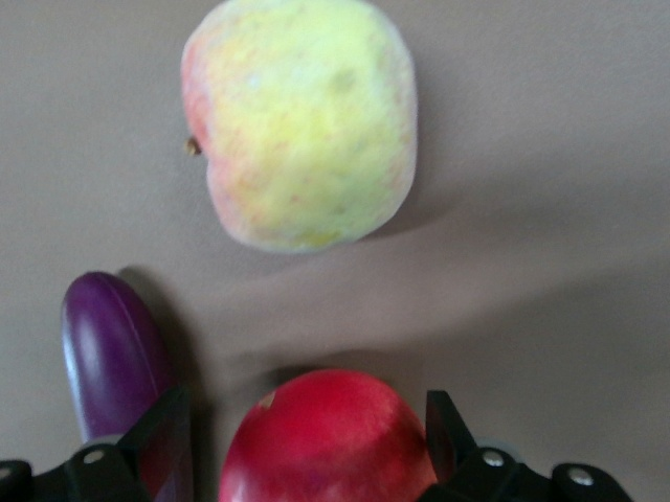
Which way must you shift to be aligned with the purple eggplant seen at <111, 345>: left or right? Answer: Left.
Tool frame: the purple eggplant seen at <111, 345>'s up/down offset from the tool axis, in metres? Answer: Up 0.022m.
At what distance from the camera does the purple eggplant seen at <111, 345> appear, in metres? Answer: Around 0.163m.
Is 0.016m more than the distance from the fingertips to the red pomegranate seen at <324, 439>? Answer: No.
